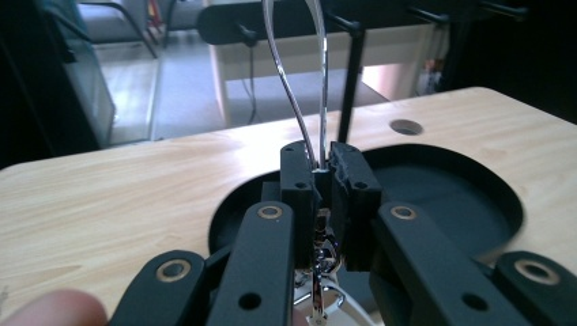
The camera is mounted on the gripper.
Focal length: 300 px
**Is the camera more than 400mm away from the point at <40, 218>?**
No

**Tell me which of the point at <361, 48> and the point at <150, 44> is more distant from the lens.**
The point at <150, 44>

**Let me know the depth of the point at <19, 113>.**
1024mm

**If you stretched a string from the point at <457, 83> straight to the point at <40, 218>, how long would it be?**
1679mm

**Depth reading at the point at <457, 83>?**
1477mm

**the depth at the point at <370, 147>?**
407mm

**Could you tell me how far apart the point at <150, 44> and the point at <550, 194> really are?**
3781mm

